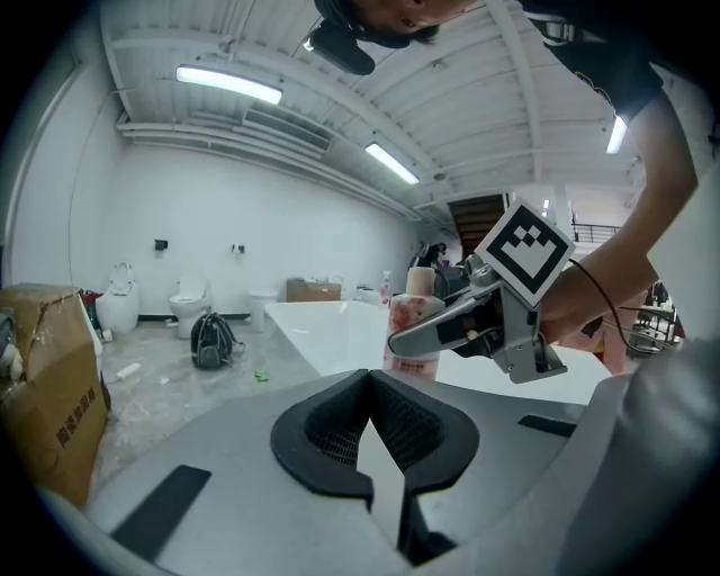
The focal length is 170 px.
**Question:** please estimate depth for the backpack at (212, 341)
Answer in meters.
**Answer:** 0.998

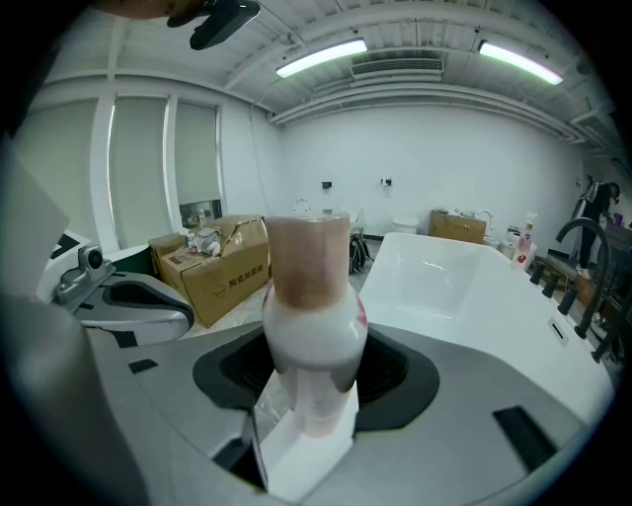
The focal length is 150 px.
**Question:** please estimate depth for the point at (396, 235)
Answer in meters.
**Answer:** 0.926

